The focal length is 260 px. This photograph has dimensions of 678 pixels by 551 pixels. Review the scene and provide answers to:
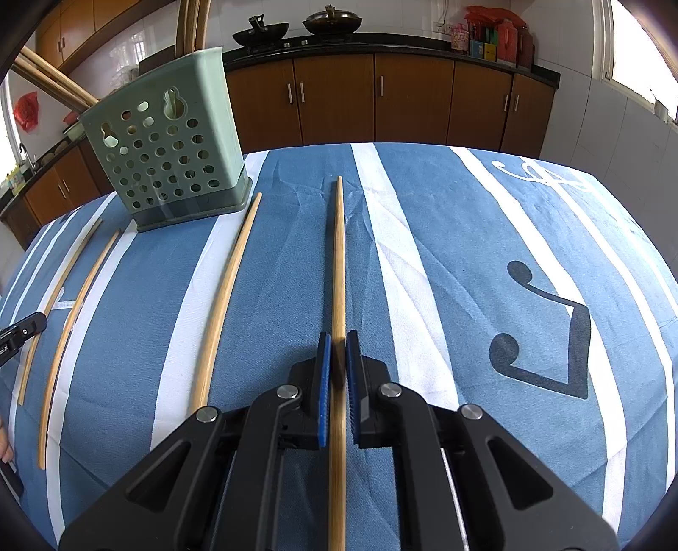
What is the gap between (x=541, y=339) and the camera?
0.125m

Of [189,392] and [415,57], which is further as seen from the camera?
[415,57]

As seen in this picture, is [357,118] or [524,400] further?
[357,118]

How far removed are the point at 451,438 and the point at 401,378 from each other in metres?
0.058

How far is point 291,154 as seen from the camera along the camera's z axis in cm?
29.2

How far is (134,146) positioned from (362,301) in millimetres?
222

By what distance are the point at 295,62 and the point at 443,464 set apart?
139.5cm

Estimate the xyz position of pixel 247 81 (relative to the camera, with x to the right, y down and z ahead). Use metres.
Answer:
(-0.450, -0.956, 0.968)

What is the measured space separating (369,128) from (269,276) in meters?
1.337

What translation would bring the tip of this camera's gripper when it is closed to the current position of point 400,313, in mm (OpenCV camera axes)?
(34, -15, 17)

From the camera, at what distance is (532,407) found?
0.099 meters

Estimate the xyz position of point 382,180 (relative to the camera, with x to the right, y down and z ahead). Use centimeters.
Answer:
(4.3, -9.2, 24.2)

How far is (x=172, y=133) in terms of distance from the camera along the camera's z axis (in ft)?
0.499

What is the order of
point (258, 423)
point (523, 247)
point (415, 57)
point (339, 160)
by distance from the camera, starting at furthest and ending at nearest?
point (415, 57) → point (339, 160) → point (523, 247) → point (258, 423)

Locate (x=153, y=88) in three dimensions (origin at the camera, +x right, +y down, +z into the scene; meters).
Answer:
(-0.135, -0.136, 0.116)

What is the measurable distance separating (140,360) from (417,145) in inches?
14.60

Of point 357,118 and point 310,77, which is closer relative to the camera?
point 310,77

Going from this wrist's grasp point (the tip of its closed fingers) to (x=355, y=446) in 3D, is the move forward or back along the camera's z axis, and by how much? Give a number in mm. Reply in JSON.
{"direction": "back", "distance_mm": 28}

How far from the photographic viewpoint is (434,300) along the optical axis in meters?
0.150

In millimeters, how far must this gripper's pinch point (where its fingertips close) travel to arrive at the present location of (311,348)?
16

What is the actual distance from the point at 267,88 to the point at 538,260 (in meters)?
1.347

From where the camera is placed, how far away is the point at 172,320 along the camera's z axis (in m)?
0.148

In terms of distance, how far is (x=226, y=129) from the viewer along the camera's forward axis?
0.179 metres

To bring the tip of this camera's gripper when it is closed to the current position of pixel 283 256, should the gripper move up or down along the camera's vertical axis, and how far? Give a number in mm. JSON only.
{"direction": "up", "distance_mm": 50}

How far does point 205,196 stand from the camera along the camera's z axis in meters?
0.205

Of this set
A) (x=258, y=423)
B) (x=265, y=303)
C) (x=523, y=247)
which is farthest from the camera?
(x=523, y=247)

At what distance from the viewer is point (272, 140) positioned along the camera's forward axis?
4.078 feet
